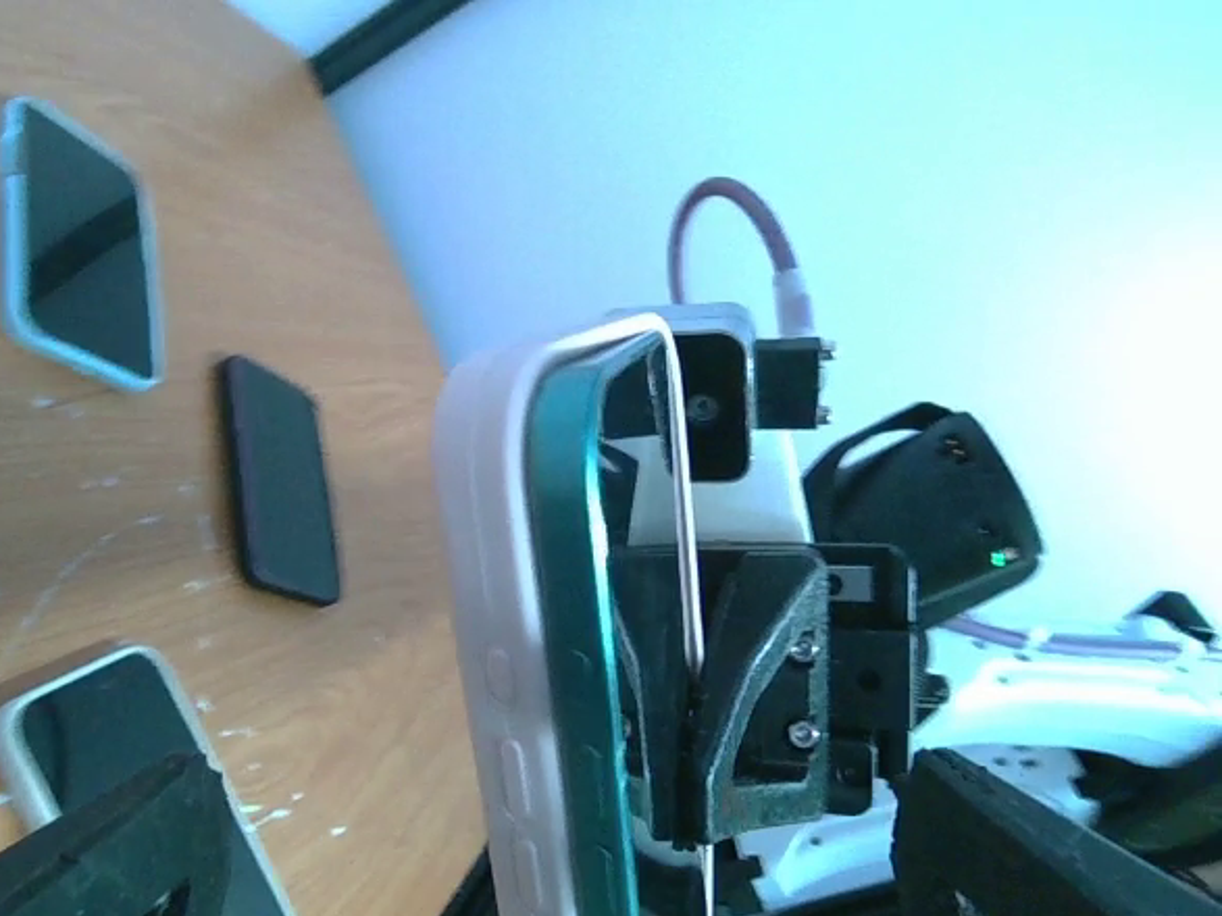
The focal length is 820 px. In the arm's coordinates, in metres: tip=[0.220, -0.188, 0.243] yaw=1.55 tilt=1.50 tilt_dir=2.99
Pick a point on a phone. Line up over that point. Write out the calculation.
Phone: pixel (78, 248)
Where the gripper would land: (560, 800)
Gap right in the image ≈ -0.092 m
Gap up in the image ≈ 0.336 m
Image right, in the arm's axes = (cos(yaw), sin(yaw)) = (cos(1.55), sin(1.55)) = (0.021, 1.000)
Image up, in the arm's axes = (-sin(yaw), cos(yaw)) = (-1.000, 0.021)
Move = gap right * image right + gap up * image up = -0.092 * (0.021, 1.000) + 0.336 * (-1.000, 0.021) = (-0.338, -0.085) m
New position = tip + move = (0.220, -0.188) + (-0.338, -0.085) = (-0.118, -0.273) m
Distance to move = sqrt((-0.338)^2 + (-0.085)^2) = 0.349 m
Already lined up (within 0.02 m)? 0.349 >= 0.02, so no
